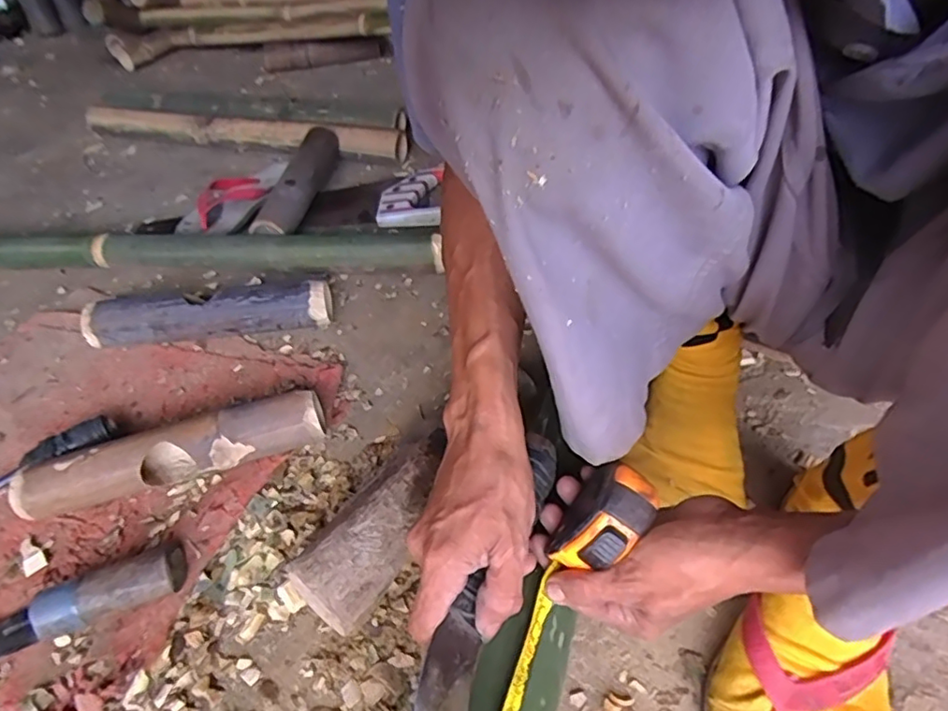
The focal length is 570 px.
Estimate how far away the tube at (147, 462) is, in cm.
53.4
